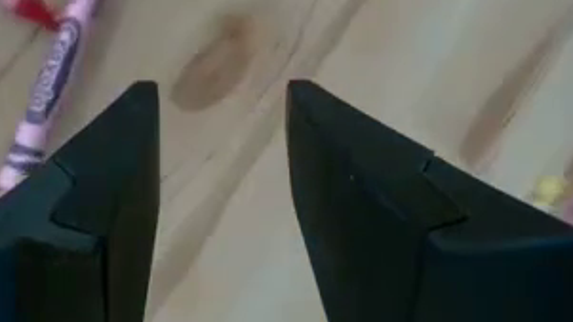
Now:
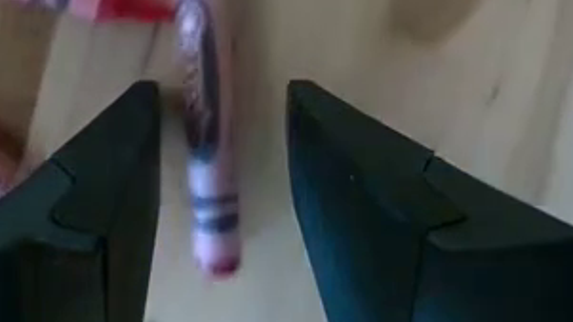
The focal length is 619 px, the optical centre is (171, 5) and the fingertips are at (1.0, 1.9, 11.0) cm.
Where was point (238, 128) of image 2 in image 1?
[62, 112]
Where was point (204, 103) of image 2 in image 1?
[52, 88]
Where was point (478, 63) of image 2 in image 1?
[208, 135]
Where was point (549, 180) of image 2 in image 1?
[216, 224]
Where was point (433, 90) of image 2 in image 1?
[178, 141]
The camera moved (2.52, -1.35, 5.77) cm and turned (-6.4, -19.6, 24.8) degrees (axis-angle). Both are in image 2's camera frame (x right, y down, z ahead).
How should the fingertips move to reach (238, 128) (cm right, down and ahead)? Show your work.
Same point in image 1: (62, 112)
Lens distortion: small
With the camera's turn undone = (62, 112) rotated by (6.4, 19.6, -24.8) degrees = (310, 34)
Shift in y = 34 - 128 = -94 px
Pixels from centre = 34 - 5 = 29 px
Depth = (focal length * move down - pixels from centre * move ahead) / shift = (619 * (-1.35) - 29 * 5.77) / (-94) = (-835.65 - 167.33) / (-94) = -1002.98 / (-94) = 10.7 cm
Right of the camera = (x - centre x) * depth / focal length = (238 - 171) * 10.7 / 619 = 1.2 cm
Down from the camera = (y - centre y) * depth / focal length = (128 - 5) * 10.7 / 619 = 2.1 cm
From the fingertips = (right, down, depth) - fingertips = (1.2, 2.1, 10.7) - (1.0, 1.9, 11.0) = (0.2, 0.2, -0.3) cm
Between the fingers? yes
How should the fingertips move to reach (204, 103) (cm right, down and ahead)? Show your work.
Same point in image 1: (52, 88)
Lens distortion: small
With the camera's turn undone = (52, 88) rotated by (6.4, 19.6, -24.8) degrees = (290, 16)
Shift in y = 16 - 103 = -87 px
Pixels from centre = 16 - 5 = 11 px
Depth = (focal length * move down - pixels from centre * move ahead) / shift = (619 * (-1.35) - 11 * 5.77) / (-87) = (-835.65 - 63.47) / (-87) = -899.12 / (-87) = 10.3 cm
Right of the camera = (x - centre x) * depth / focal length = (204 - 171) * 10.3 / 619 = 0.5 cm
Down from the camera = (y - centre y) * depth / focal length = (103 - 5) * 10.3 / 619 = 1.6 cm
From the fingertips = (right, down, depth) - fingertips = (0.5, 1.6, 10.3) - (1.0, 1.9, 11.0) = (-0.5, -0.3, -0.7) cm
Between the fingers? yes
